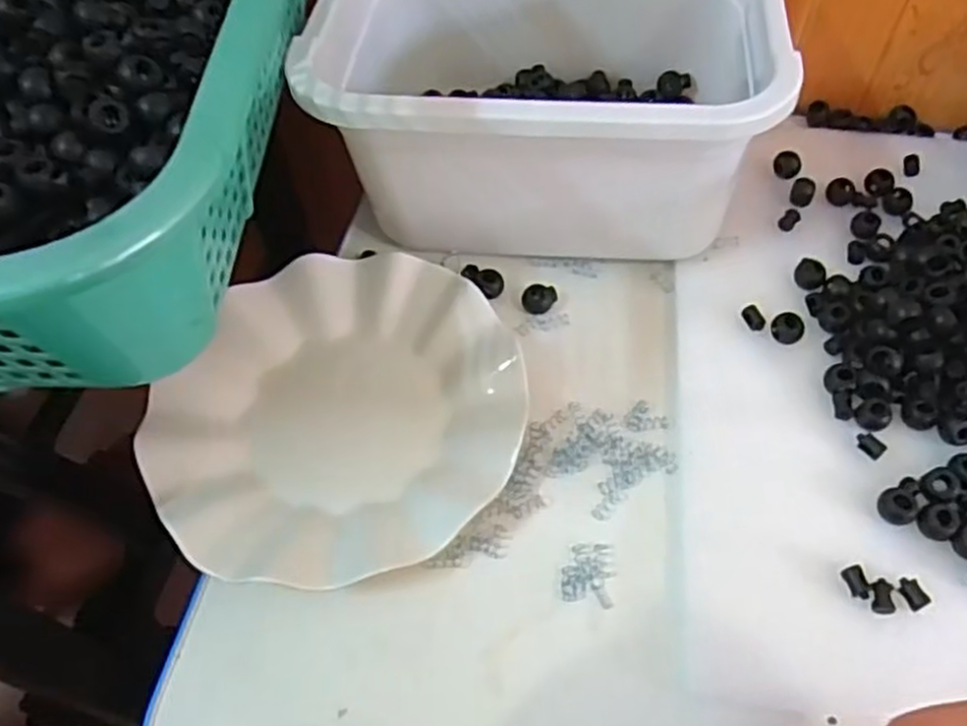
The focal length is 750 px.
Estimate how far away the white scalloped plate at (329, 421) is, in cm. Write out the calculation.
Edge pixels: (139, 426), (525, 426)
Physical size ~ 19.5 cm
Apparent size = 525 - 139 = 386 px
Depth = focal length * physical size / apparent size = 750 * 19.5 / 386 = 37.9 cm
